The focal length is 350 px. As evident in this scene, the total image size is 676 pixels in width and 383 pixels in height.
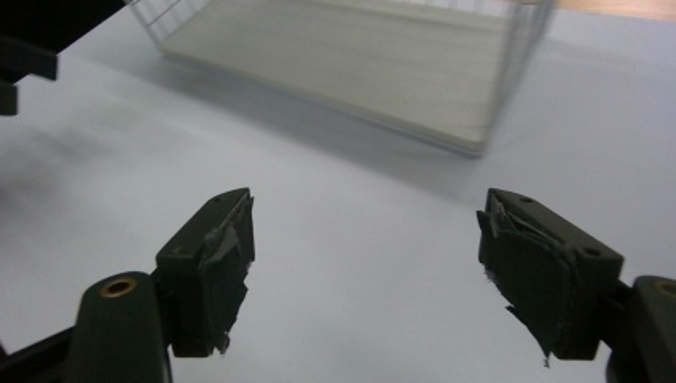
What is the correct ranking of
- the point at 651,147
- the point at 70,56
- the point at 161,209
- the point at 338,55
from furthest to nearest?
1. the point at 70,56
2. the point at 338,55
3. the point at 161,209
4. the point at 651,147

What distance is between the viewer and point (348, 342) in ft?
0.689

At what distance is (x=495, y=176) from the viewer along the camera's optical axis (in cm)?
25.2

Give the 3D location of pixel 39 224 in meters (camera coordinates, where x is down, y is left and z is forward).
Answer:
(0.030, 0.268, 0.309)

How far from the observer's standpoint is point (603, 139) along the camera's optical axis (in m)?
0.251

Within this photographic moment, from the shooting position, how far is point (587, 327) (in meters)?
0.069

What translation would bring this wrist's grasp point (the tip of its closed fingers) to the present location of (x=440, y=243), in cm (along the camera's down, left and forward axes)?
(2.8, -6.0, 12.0)

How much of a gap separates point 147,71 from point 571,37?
45.3cm

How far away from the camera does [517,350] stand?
191mm

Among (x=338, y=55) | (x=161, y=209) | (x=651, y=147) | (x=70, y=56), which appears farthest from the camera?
(x=70, y=56)

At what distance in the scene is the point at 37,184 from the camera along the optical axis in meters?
0.338

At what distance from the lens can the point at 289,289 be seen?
0.235m

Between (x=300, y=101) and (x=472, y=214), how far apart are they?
0.190 meters

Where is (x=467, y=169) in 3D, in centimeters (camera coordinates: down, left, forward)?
(-1.6, -9.8, 25.9)

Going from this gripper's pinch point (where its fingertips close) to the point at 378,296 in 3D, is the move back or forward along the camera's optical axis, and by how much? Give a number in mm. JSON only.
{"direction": "forward", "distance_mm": 109}

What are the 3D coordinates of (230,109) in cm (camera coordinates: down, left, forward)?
(-8.2, 10.8, 34.9)

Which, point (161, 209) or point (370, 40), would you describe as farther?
point (370, 40)

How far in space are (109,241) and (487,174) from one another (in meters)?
0.306

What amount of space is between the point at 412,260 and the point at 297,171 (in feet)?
0.392

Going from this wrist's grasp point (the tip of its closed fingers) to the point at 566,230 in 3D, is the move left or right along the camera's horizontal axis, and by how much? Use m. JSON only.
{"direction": "right", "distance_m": 0.041}

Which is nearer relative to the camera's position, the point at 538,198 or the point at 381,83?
the point at 538,198

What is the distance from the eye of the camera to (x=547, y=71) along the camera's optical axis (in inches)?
11.67

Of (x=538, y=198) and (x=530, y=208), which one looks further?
(x=538, y=198)

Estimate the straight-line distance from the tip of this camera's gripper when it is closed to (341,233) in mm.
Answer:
140

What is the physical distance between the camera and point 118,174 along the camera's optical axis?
1.072 ft

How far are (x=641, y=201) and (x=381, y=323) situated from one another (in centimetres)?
18.5

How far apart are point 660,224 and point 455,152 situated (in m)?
0.132
